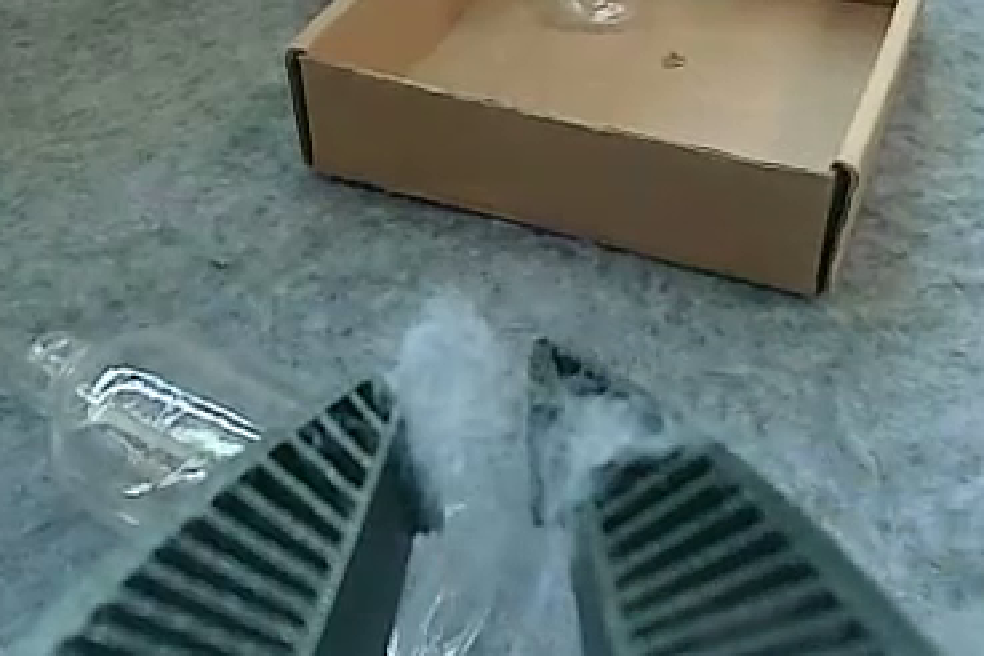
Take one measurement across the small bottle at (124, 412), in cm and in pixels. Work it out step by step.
Real size ≈ 4.4 cm
Endpoints: (55, 465), (209, 348)
Size in the image = √((209 − 55)² + (465 − 348)²) = 193 px
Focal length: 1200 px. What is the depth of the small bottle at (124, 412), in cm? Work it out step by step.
Depth = focal length × real size ÷ size in the image = 1200 × 4.4 ÷ 193 = 27.4 cm
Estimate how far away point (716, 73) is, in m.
0.38
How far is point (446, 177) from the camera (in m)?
0.33
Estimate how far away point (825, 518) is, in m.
0.25
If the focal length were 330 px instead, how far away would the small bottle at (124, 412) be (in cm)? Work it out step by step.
Depth = focal length × real size ÷ size in the image = 330 × 4.4 ÷ 193 = 7.5 cm
